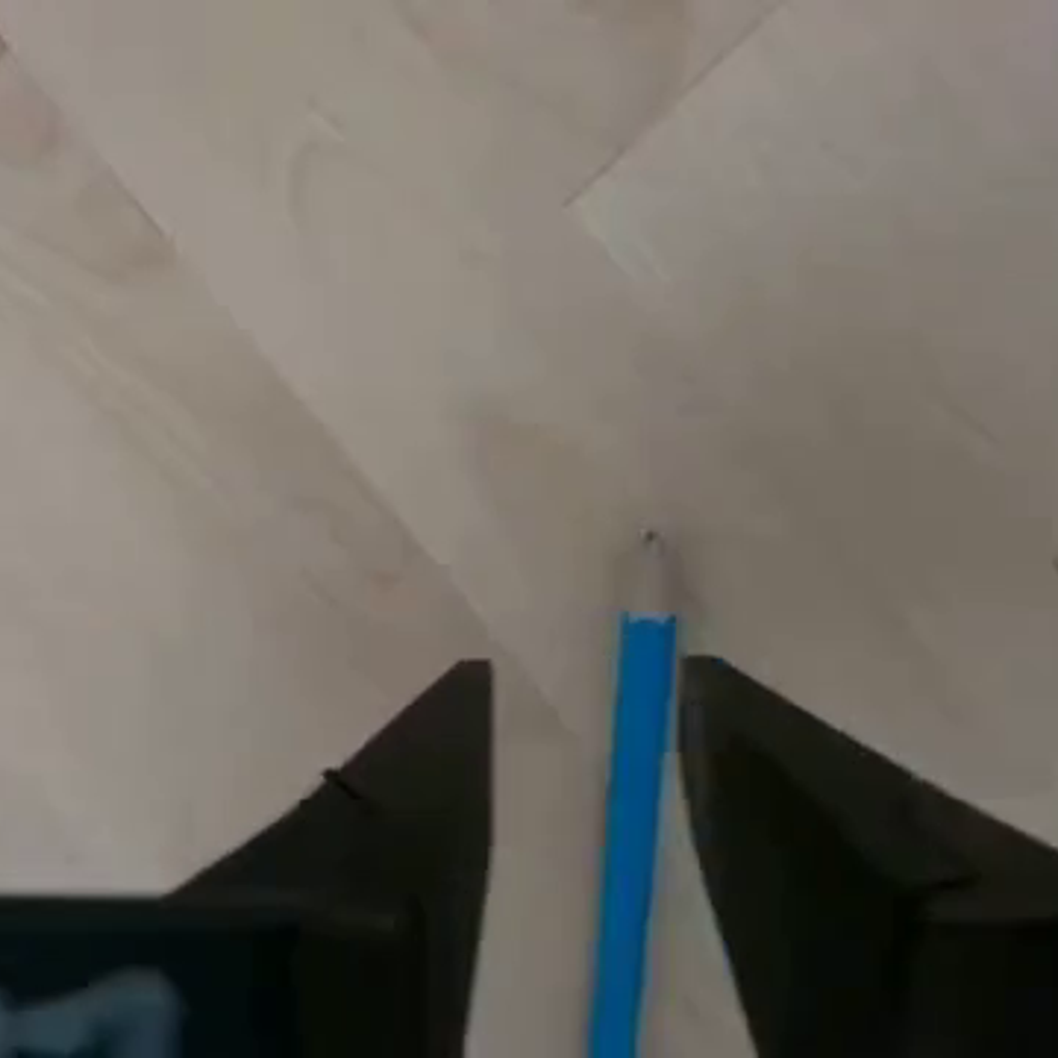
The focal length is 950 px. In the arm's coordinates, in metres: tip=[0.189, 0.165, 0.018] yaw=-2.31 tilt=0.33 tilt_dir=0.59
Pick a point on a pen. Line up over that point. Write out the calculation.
Pen: pixel (642, 768)
Spot straight below the gripper: (622, 623)
Gap right in the image: about 0.004 m
Gap up in the image: about -0.019 m
Image right, in the arm's axes = (cos(yaw), sin(yaw)) = (cos(-2.31), sin(-2.31)) = (-0.674, -0.739)
Image up, in the arm's axes = (-sin(yaw), cos(yaw)) = (0.739, -0.674)
Move = gap right * image right + gap up * image up = 0.004 * (-0.674, -0.739) + (-0.019) * (0.739, -0.674) = (-0.017, 0.010) m
New position = tip + move = (0.189, 0.165) + (-0.017, 0.010) = (0.172, 0.175) m
Length of the move = sqrt((-0.017)^2 + 0.010^2) = 0.01972 m
Lined up to begin with (within 0.02 m)? 0.01972 < 0.02, so yes
